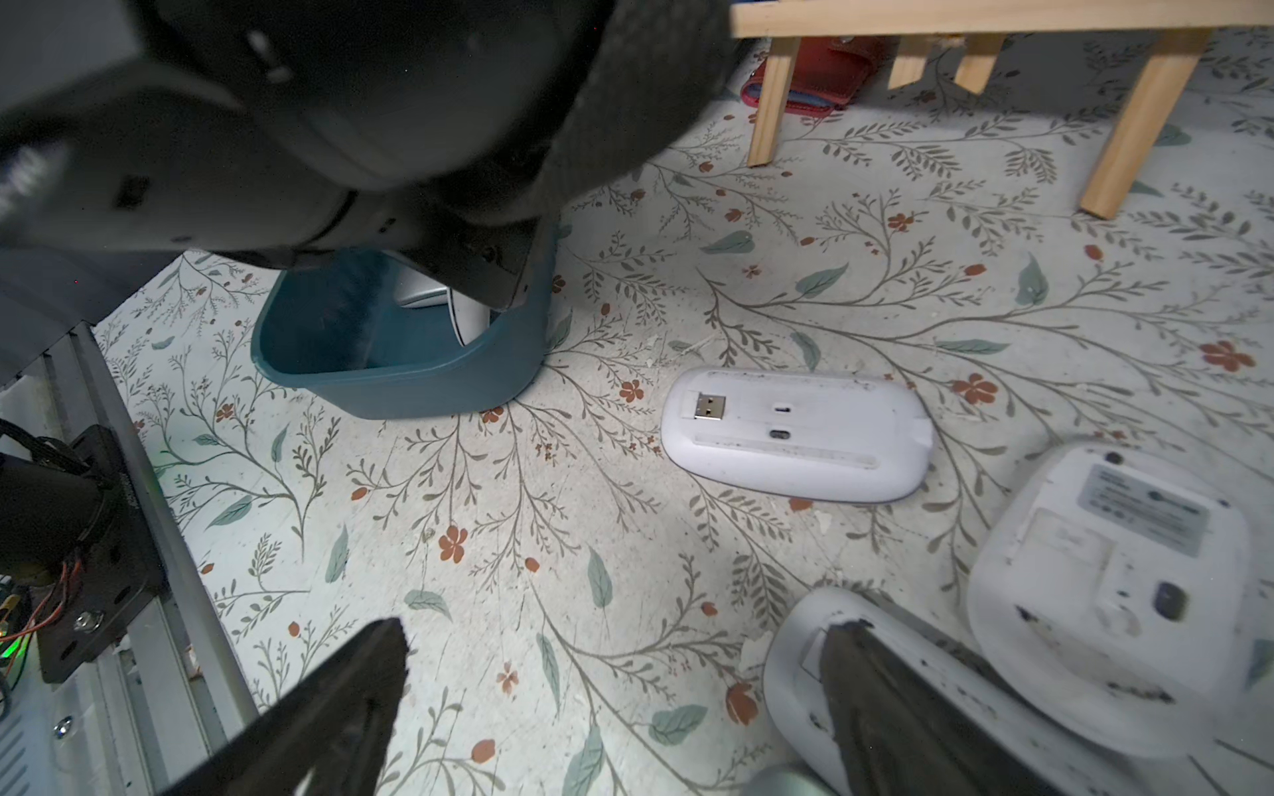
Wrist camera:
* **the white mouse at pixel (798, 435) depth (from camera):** 7.5 in
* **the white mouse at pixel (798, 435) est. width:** 2.0 in
